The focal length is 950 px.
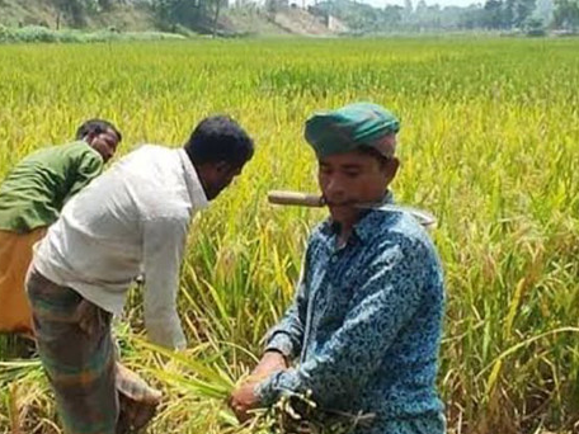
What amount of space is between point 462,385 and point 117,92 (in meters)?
8.85

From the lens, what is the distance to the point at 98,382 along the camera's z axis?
2923 mm

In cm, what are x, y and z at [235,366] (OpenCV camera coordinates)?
(-20, 54, 346)

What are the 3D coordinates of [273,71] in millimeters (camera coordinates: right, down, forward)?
(-283, -2585, 16922)

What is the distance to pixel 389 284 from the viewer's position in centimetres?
180

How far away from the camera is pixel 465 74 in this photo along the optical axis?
17.1 m

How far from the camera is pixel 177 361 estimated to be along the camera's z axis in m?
2.16

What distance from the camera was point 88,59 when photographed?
20259 mm

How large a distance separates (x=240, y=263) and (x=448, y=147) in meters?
2.81

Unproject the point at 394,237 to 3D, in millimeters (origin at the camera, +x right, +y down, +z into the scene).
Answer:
(202, 40, 1830)

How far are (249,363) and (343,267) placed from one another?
1.73 m

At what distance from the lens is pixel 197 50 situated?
2855 centimetres

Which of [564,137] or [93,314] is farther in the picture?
[564,137]

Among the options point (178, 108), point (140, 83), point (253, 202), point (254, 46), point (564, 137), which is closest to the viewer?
point (253, 202)

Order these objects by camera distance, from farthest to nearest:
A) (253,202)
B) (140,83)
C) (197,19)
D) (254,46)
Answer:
1. (197,19)
2. (254,46)
3. (140,83)
4. (253,202)

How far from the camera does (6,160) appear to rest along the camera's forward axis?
5.36 meters

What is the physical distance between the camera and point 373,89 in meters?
13.2

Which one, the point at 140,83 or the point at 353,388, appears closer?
the point at 353,388

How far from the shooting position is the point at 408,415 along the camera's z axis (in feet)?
6.17

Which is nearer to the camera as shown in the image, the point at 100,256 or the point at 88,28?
the point at 100,256

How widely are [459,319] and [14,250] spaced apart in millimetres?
1811

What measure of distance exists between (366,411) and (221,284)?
1908mm

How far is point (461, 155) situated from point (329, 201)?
4102 millimetres
